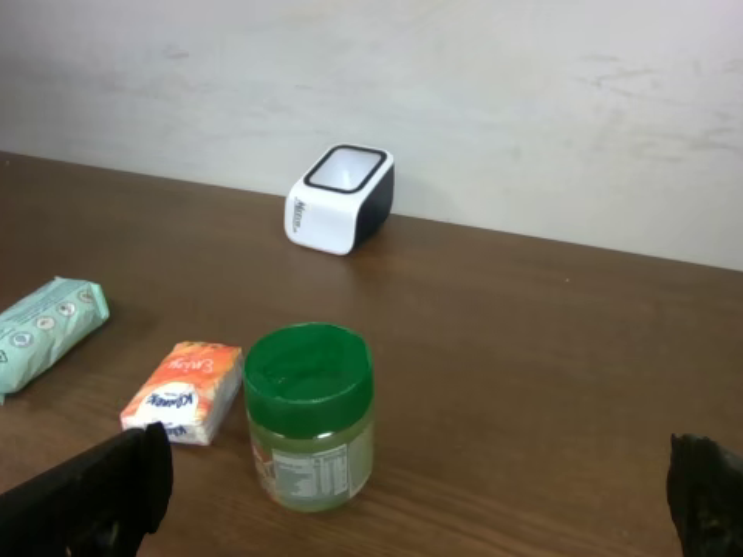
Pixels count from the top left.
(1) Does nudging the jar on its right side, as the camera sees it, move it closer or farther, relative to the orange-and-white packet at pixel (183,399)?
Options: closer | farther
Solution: closer
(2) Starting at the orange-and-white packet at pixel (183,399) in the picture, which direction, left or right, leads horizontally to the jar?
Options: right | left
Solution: right
